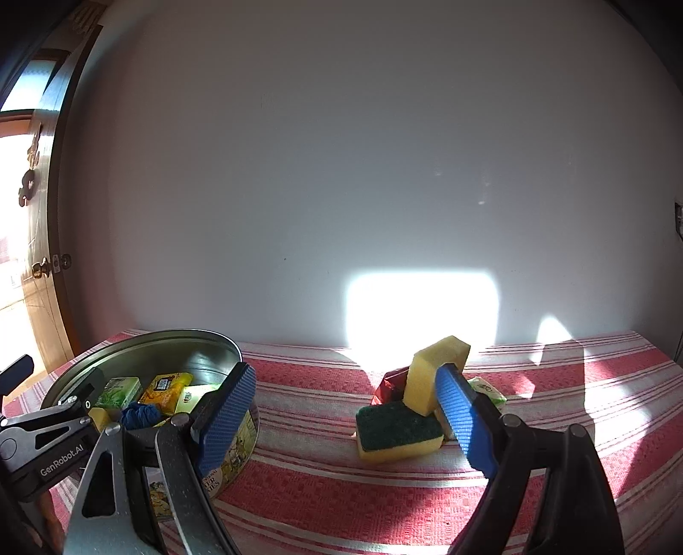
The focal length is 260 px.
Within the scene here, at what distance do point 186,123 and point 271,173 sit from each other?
0.187 meters

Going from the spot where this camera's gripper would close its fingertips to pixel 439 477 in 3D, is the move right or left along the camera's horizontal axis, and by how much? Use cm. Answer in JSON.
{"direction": "right", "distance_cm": 8.1}

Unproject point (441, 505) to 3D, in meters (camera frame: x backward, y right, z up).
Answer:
(-0.147, 0.077, -0.170)

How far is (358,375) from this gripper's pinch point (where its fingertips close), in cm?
21.3

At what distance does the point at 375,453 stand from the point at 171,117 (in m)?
0.543

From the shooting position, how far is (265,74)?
275mm

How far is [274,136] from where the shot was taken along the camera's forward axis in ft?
1.034

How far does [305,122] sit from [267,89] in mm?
86

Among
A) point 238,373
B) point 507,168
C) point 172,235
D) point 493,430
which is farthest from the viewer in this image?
point 172,235

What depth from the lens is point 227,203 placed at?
13.54 inches

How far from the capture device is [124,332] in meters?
0.463

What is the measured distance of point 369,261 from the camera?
0.356m

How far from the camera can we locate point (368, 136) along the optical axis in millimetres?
293

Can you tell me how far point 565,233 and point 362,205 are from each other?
1.004 ft

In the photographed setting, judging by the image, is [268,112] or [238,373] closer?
[238,373]

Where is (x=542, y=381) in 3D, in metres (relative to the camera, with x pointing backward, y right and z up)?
(-0.266, 0.269, -0.120)

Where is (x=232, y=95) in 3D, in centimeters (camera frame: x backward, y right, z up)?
(-29.0, -17.2, 30.2)

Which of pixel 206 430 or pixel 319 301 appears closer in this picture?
pixel 206 430

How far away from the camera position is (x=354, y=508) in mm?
154

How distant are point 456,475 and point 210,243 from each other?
1.394 ft

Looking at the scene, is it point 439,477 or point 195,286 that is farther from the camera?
point 195,286

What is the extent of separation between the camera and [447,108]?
0.256 metres

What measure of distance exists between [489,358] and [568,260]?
0.198 m

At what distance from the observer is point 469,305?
0.343 meters

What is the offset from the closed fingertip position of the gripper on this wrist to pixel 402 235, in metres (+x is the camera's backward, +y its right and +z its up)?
(-0.202, 0.075, 0.111)

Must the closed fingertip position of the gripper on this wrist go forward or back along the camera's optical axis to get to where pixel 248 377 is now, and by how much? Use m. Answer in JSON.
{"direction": "back", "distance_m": 0.023}

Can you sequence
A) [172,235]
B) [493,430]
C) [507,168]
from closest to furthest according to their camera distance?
[493,430], [507,168], [172,235]
